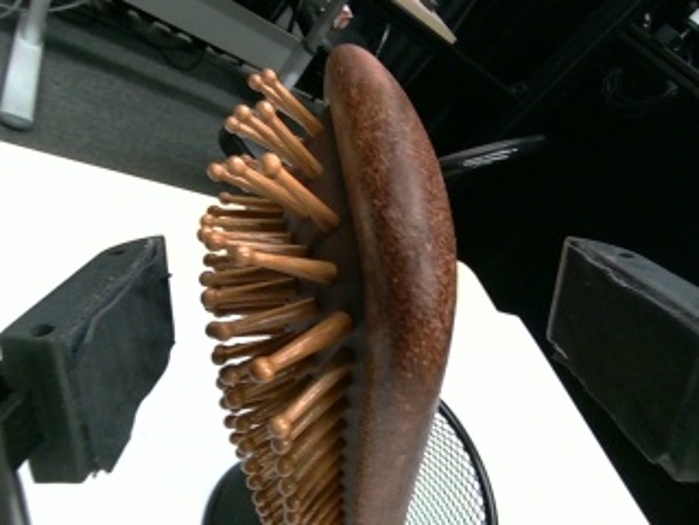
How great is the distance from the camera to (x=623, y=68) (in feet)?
3.93

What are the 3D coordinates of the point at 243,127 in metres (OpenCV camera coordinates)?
(-0.017, -0.022, 0.077)

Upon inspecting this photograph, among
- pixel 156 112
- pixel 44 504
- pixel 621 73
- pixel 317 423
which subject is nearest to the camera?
pixel 317 423

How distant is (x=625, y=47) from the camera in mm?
1164

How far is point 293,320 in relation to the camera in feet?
0.21

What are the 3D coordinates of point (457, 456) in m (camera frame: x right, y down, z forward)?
(0.048, 0.086, 0.212)

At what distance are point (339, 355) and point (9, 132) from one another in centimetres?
136.7

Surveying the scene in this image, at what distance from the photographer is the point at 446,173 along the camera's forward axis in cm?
70.3

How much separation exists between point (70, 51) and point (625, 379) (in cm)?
177.9

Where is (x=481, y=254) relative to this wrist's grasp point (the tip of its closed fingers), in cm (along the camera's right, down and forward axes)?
(38.5, -2.5, 131.2)

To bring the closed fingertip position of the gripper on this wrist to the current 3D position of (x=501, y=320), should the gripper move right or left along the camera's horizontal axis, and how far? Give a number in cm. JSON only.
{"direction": "right", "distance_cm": 17.0}

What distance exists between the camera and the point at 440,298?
2.19 inches

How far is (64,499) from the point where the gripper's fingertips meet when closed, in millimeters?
169

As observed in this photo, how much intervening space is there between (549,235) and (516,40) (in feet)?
1.87

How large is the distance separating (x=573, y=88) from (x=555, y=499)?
3.747 feet

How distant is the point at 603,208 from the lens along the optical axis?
1.20m

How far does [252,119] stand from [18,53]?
5.076 feet

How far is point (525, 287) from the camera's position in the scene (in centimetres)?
131.4

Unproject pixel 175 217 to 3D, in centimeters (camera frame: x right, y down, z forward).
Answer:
(-13.2, -3.4, 35.6)

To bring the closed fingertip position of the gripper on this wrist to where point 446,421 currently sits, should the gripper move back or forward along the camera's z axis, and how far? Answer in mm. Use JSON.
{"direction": "forward", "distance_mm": 104}

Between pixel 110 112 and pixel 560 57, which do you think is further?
pixel 110 112

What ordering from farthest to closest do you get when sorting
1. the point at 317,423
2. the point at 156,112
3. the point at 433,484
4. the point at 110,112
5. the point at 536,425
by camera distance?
the point at 156,112
the point at 110,112
the point at 536,425
the point at 433,484
the point at 317,423

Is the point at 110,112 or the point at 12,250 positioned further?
the point at 110,112

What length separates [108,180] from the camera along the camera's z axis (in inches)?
13.18

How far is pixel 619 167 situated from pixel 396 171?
131.3cm

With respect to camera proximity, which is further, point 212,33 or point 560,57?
point 212,33

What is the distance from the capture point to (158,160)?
139.1cm
